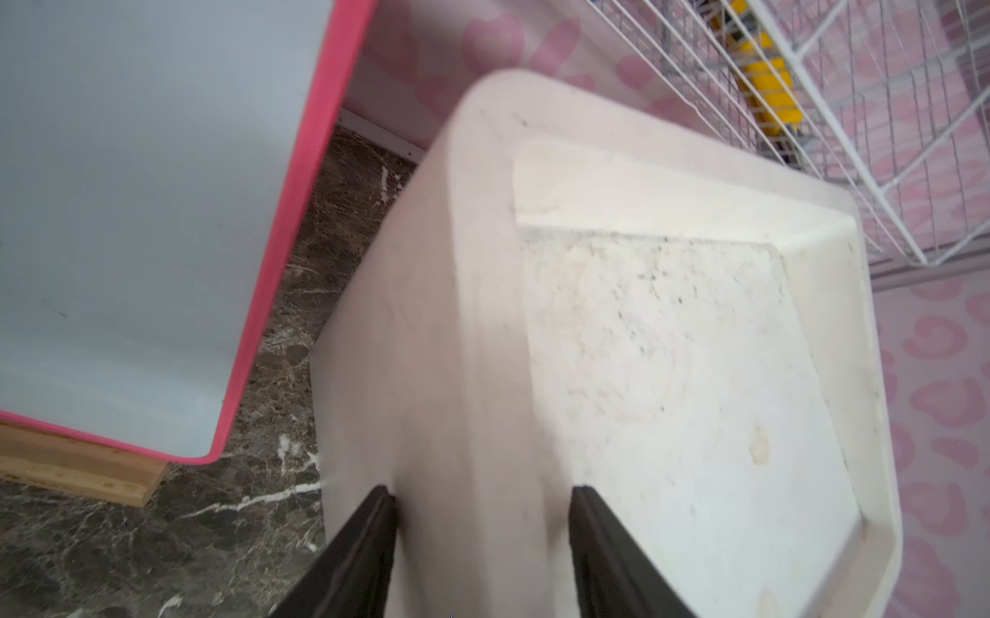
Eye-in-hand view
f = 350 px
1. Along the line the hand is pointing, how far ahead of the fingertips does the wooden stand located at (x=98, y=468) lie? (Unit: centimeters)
6.3 cm
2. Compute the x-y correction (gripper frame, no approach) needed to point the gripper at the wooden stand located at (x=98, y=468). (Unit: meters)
left by 0.201 m / down by 0.063 m
